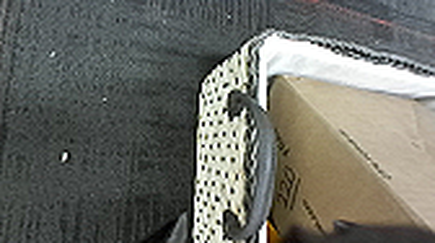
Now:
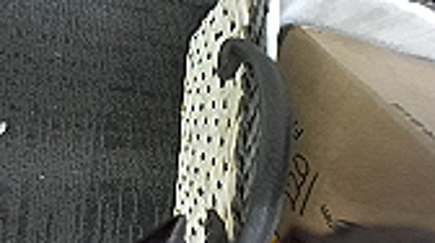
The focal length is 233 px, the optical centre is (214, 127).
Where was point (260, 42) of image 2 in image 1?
[256, 96]
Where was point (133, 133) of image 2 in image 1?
[160, 157]
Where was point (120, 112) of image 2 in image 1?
[150, 141]
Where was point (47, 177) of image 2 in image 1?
[96, 194]
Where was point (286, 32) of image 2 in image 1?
[273, 80]
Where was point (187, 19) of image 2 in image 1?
[199, 67]
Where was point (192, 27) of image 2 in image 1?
[203, 73]
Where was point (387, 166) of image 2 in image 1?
[337, 169]
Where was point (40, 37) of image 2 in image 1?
[91, 88]
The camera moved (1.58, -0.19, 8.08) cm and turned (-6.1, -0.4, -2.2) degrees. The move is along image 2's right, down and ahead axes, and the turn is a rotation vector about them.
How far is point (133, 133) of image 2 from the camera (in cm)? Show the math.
Same point in image 1: (160, 157)
Lens distortion: small
Without the rotation = (160, 157) rotated by (6.1, 0.4, 2.2) degrees = (161, 130)
Disparity in x = 161 - 133 = 28 px
Pixels from centre = 161 - 214 = -53 px
Depth = (focal length * move right - pixels from centre * move ahead) / disparity = (233 * 1.58 - (-53) * 8.08) / 28 = (368.14 - (-428.24)) / 28 = 796.38 / 28 = 28.4 cm
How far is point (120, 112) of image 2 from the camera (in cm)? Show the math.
Same point in image 1: (150, 141)
Lens distortion: small
Without the rotation = (150, 141) rotated by (6.1, 0.4, 2.2) degrees = (152, 114)
Disparity in x = 152 - 120 = 32 px
Pixels from centre = 152 - 214 = -62 px
Depth = (focal length * move right - pixels from centre * move ahead) / disparity = (233 * 1.58 - (-62) * 8.08) / 32 = (368.14 - (-500.96)) / 32 = 869.1 / 32 = 27.2 cm
